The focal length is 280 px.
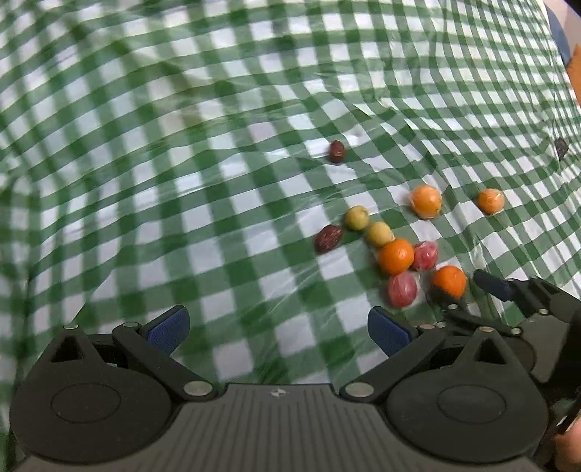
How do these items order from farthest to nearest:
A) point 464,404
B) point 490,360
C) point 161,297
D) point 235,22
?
point 235,22
point 161,297
point 490,360
point 464,404

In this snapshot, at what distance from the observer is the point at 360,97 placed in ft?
1.36

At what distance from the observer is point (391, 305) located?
0.798ft

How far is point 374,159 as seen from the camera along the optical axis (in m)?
0.35

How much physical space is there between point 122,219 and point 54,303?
14.4cm

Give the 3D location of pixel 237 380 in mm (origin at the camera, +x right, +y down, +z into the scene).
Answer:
(-45, 123, 208)

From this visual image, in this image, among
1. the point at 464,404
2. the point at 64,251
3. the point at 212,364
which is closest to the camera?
the point at 464,404

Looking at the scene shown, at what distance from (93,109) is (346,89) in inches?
15.90

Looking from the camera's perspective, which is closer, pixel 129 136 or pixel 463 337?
pixel 463 337

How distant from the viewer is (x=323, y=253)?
0.28 metres

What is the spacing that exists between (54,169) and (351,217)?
442 mm

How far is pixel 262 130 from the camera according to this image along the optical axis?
371mm

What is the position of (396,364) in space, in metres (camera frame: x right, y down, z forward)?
(0.031, 0.037, 0.068)

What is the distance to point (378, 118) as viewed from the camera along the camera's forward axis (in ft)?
1.27

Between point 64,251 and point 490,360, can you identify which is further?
point 64,251

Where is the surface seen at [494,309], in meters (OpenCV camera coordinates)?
(0.220, 0.077, 0.227)

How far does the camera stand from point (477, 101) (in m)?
0.42

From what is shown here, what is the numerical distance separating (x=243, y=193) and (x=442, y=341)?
10.93 inches

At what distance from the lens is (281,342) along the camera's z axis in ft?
0.74

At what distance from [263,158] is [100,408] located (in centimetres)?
33.8

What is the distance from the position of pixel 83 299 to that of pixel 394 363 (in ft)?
1.04

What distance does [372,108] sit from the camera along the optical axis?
1.324ft

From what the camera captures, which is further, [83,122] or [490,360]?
[83,122]
